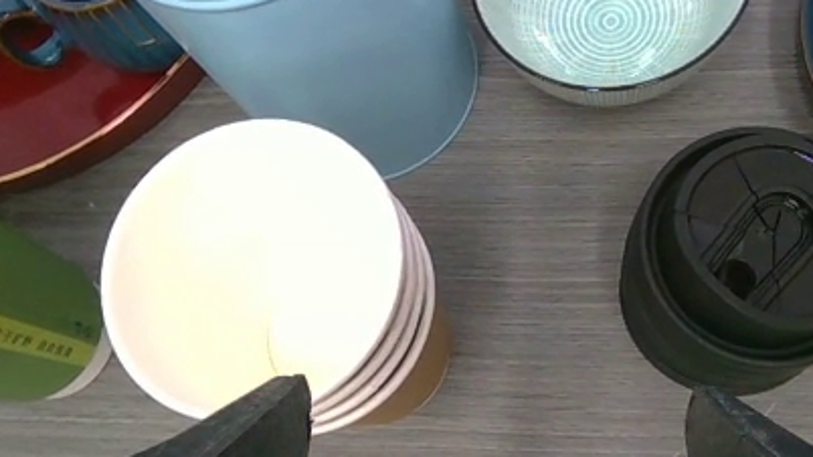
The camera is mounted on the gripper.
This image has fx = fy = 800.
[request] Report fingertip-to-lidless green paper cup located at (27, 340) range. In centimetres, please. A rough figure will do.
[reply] 23 centimeters
